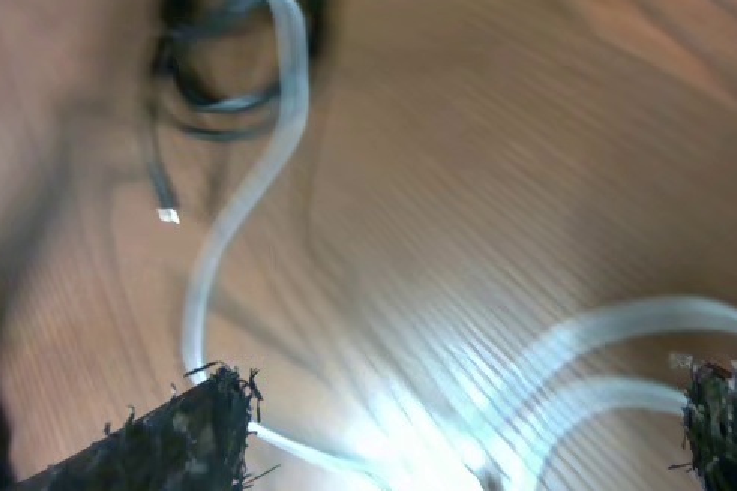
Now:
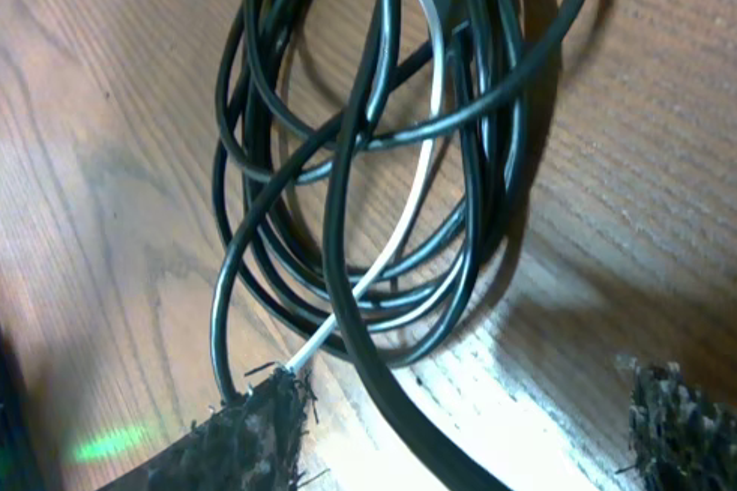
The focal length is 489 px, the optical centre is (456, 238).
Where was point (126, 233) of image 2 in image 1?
[88, 155]
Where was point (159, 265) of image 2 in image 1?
[115, 176]
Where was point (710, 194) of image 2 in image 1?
[443, 118]
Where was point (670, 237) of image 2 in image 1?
[424, 139]
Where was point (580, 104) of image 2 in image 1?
[393, 75]
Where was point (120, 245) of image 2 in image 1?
[80, 165]
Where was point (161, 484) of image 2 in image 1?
on the gripper
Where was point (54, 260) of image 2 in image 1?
[9, 180]
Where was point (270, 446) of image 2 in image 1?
on the gripper
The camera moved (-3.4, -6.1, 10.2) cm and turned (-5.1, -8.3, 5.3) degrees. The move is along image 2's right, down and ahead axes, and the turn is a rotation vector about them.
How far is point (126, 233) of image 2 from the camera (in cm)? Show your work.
In image 1: (88, 155)
Lens distortion: small
Without the rotation = (88, 155) rotated by (5.1, 8.3, -5.3) degrees = (177, 148)
Shift in y = 148 - 233 = -85 px
Pixels from centre = 148 - 238 = -90 px
Depth = (focal length · move down - pixels from centre · move ahead) / shift = (489 · (-6.1) - (-90) · 10.2) / (-85) = (-2982.9 - (-918)) / (-85) = -2064.9 / (-85) = 24.3 cm
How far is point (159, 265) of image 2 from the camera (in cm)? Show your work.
In image 1: (115, 176)
Lens distortion: small
Without the rotation = (115, 176) rotated by (5.1, 8.3, -5.3) degrees = (202, 165)
Shift in y = 165 - 265 = -100 px
Pixels from centre = 165 - 238 = -73 px
Depth = (focal length · move down - pixels from centre · move ahead) / shift = (489 · (-6.1) - (-73) · 10.2) / (-100) = (-2982.9 - (-744.6)) / (-100) = -2238.3 / (-100) = 22.4 cm
